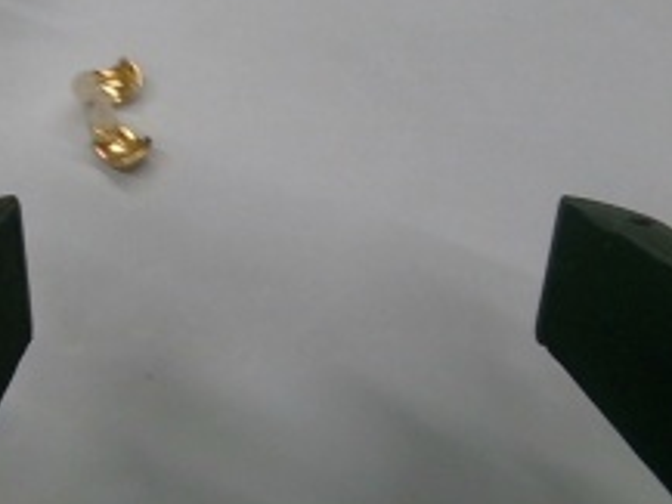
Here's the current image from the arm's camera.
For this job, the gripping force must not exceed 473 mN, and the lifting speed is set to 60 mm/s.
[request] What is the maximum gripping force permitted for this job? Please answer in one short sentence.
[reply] The maximum permitted gripping force is 473 mN.
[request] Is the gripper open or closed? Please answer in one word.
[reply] Open
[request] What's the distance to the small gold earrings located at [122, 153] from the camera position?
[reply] Close to 0.138 m.
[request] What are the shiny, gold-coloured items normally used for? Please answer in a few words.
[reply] Wearing as jewellery
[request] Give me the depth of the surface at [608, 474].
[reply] The surface at [608, 474] sits about 0.127 m away.
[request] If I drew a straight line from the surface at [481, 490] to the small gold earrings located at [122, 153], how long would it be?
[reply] approx 0.094 m
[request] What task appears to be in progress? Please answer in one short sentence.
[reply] The gripper appears to be positioned to pick up the small gold-coloured items from the pale surface.
